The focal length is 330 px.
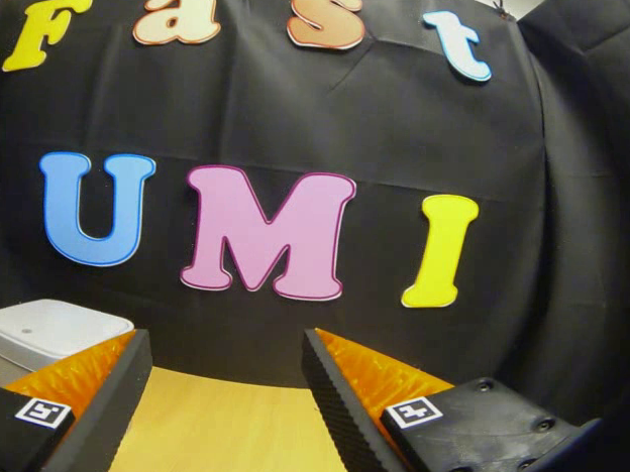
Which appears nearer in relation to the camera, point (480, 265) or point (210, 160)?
point (210, 160)

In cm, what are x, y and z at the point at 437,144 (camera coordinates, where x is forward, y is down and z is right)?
(70.7, -23.1, 31.0)

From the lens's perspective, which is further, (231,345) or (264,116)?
(231,345)

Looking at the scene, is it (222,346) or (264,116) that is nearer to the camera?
(264,116)

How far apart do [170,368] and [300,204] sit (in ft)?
1.985

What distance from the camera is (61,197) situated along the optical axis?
1.934ft

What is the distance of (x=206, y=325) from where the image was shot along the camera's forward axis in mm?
713

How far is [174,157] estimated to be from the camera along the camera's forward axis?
62.4 centimetres

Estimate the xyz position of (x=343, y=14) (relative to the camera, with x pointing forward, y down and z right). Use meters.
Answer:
(0.647, -0.634, 0.128)

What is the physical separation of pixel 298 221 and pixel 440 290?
0.419 m

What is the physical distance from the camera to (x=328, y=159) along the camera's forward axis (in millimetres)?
677

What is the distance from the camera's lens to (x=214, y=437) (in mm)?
526

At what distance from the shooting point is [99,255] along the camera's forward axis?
0.634 meters

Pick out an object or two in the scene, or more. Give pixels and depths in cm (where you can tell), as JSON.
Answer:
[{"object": "bin", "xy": [48, 332], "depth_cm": 31.9}, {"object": "light wooden desk", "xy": [216, 448]}]

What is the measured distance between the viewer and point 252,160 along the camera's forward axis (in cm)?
65.2

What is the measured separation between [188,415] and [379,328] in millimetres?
502

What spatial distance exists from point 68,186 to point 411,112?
2.835 ft

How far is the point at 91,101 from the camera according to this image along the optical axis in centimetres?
56.7
